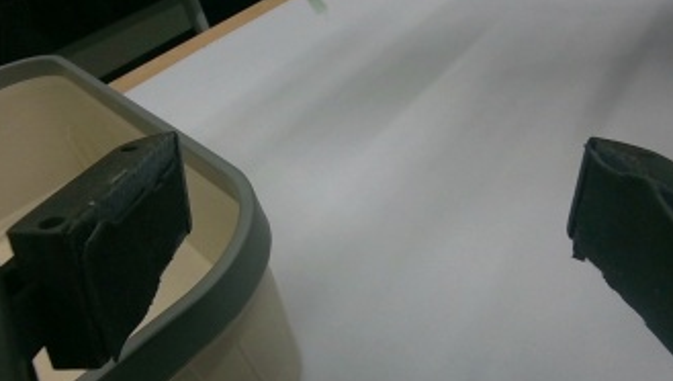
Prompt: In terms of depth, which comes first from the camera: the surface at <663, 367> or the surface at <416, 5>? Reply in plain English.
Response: The nearer to the camera, of the surface at <663, 367> and the surface at <416, 5>, is the surface at <663, 367>.

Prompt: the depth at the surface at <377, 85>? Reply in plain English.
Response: The depth of the surface at <377, 85> is 0.347 m.

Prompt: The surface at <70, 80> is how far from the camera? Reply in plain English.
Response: From where the picture was taken, the surface at <70, 80> is about 0.273 m away.

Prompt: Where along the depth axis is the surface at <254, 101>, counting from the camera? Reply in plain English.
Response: Seen from the camera, the surface at <254, 101> lies at a depth of 0.367 m.

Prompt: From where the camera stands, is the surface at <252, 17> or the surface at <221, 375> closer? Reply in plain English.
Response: Between the surface at <252, 17> and the surface at <221, 375>, the lens is nearest to the surface at <221, 375>.

